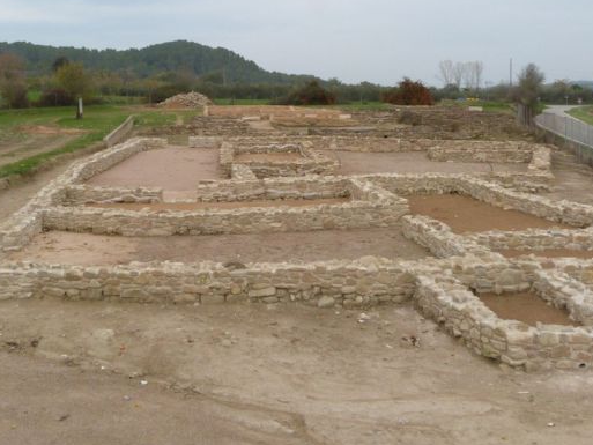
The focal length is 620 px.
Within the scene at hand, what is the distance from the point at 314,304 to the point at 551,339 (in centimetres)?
335

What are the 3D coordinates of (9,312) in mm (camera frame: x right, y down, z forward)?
(-3756, 1189, 8563)

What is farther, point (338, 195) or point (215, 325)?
point (338, 195)

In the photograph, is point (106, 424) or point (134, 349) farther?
point (134, 349)

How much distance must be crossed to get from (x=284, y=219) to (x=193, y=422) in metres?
7.37

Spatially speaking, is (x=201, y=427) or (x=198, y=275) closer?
(x=201, y=427)

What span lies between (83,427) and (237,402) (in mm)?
1399

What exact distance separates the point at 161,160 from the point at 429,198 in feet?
38.3

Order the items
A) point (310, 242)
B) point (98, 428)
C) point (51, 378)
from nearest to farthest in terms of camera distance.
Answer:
point (98, 428) → point (51, 378) → point (310, 242)

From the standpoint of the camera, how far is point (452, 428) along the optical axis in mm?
5603

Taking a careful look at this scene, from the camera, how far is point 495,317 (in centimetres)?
728

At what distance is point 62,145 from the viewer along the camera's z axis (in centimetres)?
2756

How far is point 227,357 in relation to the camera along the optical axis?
7.23m

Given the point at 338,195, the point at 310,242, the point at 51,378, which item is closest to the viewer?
the point at 51,378

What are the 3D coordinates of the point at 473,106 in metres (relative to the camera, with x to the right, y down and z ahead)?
(13.57, -8.89, 47.07)

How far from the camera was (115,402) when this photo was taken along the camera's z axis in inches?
241

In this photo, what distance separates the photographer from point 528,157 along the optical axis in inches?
978

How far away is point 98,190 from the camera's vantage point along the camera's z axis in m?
15.3

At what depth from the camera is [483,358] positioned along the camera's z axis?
7098 mm

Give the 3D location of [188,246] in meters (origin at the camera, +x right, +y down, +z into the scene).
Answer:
(-1.97, 0.45, 11.73)

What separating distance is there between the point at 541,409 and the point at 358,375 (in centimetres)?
196

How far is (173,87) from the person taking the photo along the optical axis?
195 ft

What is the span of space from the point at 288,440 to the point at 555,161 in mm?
21942
